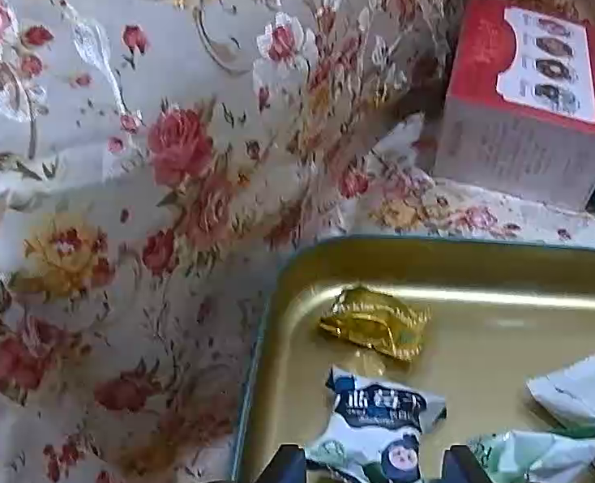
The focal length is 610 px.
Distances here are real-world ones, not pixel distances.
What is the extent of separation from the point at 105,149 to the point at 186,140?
0.032 meters

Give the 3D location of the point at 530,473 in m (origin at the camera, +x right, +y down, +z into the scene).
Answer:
(0.076, 0.076, 0.178)

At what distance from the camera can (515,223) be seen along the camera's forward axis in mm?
336

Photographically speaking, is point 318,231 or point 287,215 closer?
point 287,215

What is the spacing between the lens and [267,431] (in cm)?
23.8

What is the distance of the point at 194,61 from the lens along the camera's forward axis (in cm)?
19.4

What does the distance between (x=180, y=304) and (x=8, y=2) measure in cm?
12.4

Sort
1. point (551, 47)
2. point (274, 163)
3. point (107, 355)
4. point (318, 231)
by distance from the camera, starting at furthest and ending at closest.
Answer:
point (551, 47)
point (318, 231)
point (274, 163)
point (107, 355)

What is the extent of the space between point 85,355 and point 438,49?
30.2 centimetres

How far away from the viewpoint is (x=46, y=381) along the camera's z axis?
0.173 metres

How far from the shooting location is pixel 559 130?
1.025 ft

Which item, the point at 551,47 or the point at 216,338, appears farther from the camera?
the point at 551,47

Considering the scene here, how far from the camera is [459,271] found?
0.291m

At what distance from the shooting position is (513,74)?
0.335 m

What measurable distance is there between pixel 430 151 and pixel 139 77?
24.3 cm

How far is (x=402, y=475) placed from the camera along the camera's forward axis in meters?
0.204

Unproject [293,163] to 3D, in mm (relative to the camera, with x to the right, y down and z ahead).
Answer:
(-2, -35, 268)
